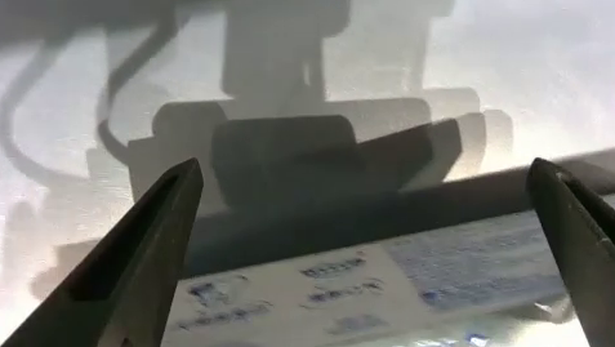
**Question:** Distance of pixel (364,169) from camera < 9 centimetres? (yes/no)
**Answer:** no

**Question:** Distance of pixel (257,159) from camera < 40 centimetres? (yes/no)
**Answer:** yes

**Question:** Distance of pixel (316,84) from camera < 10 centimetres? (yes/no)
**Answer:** no

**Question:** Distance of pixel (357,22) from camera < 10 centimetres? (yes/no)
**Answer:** no

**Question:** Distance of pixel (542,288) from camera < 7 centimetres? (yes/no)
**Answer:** no

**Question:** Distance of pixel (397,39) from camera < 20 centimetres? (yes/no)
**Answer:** yes

